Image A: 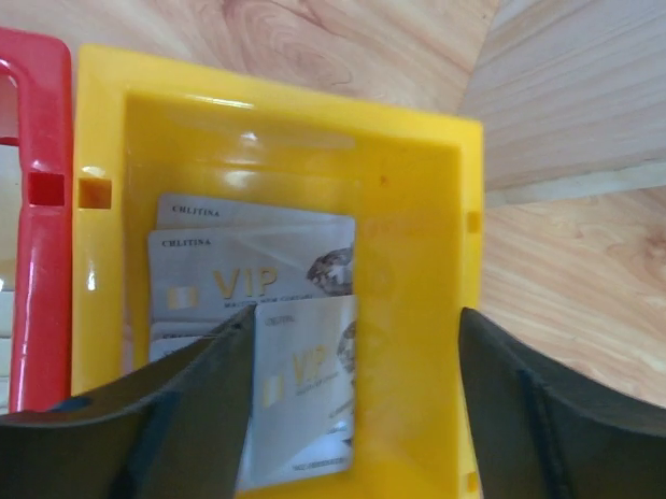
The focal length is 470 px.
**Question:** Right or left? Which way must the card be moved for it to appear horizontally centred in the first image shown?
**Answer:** right

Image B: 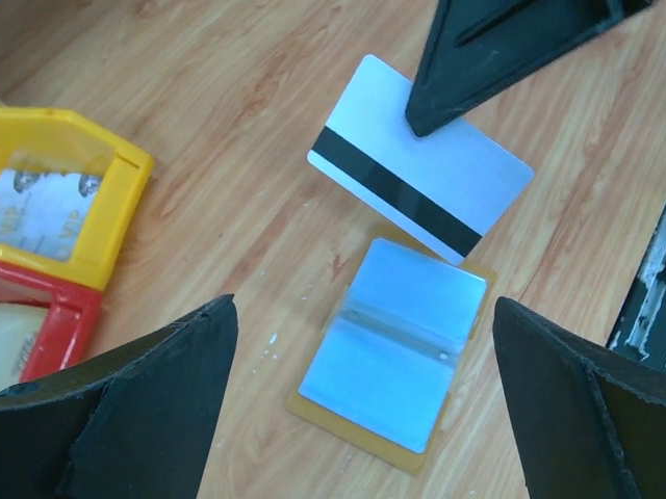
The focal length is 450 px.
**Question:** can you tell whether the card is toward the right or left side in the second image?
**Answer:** right

